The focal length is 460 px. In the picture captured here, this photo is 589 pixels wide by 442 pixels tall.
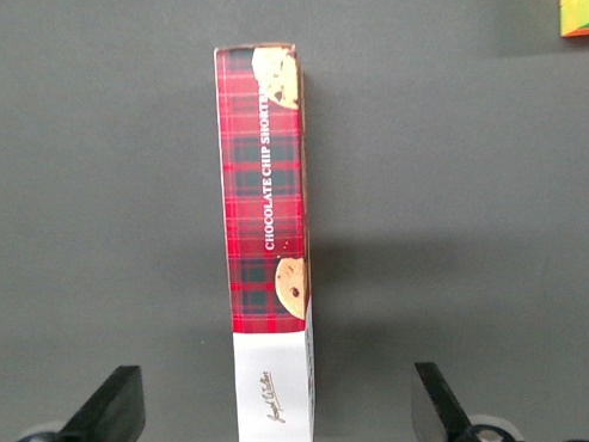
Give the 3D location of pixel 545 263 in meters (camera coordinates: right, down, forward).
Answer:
(0.176, 0.030, 0.318)

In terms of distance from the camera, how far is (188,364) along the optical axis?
0.346 m

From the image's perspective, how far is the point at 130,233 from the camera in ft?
1.098

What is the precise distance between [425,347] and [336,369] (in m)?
0.067

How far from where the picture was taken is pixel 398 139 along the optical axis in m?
0.313

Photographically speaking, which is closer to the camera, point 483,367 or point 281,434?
point 281,434

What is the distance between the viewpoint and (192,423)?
35.3 cm

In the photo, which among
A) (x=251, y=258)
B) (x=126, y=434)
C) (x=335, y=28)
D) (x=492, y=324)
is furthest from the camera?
(x=492, y=324)

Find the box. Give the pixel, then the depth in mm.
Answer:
(267, 271), 234 mm

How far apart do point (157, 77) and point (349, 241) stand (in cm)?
17.4

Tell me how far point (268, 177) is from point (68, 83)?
0.188 m

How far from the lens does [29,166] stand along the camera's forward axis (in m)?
0.332

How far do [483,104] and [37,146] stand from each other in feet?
1.016

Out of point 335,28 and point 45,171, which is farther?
point 45,171

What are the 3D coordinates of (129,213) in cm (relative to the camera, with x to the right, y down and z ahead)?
(-11.7, -0.6, 33.2)

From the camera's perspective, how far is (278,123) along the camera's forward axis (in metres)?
0.221

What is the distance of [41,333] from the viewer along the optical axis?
0.350 m

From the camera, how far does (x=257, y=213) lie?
0.229m
